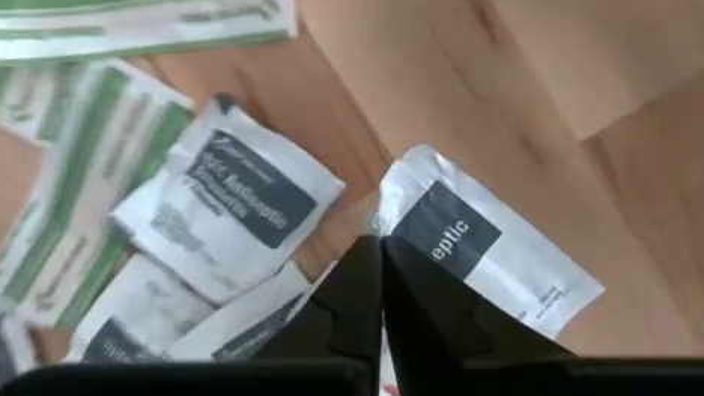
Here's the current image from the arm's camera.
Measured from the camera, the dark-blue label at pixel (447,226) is 137 mm away.
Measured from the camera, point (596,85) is 124 mm away.
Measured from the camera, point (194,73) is 134 mm away.
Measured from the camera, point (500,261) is 138 mm away.
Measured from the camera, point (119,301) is 153 mm away.
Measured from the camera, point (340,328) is 66 mm away.
